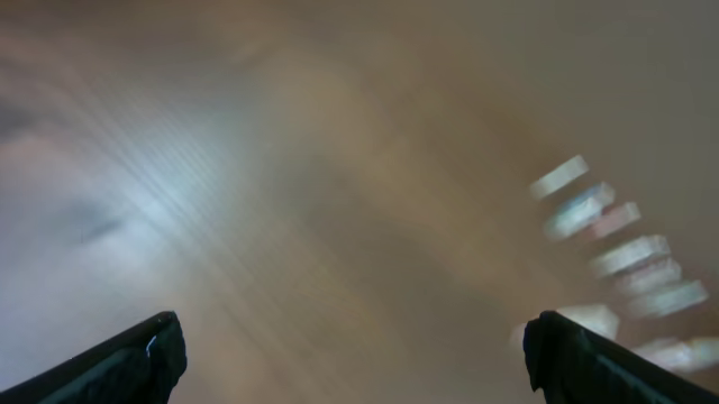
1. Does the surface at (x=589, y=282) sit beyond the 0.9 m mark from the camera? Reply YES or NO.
NO
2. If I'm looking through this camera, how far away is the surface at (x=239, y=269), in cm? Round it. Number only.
36
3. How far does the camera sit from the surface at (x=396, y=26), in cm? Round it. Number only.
57
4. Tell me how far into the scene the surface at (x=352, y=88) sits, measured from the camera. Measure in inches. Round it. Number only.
19
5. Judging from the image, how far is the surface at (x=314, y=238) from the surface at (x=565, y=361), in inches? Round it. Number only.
13
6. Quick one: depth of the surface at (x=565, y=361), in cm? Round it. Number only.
8
